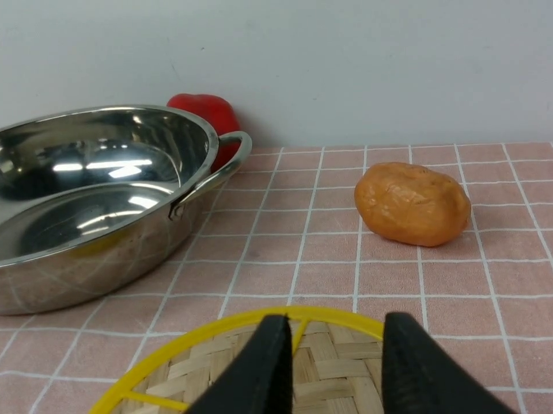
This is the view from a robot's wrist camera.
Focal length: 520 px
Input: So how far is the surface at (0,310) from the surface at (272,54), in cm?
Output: 33.1
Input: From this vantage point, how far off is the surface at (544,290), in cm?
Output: 33.1
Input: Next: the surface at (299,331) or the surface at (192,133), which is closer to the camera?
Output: surface at (299,331)
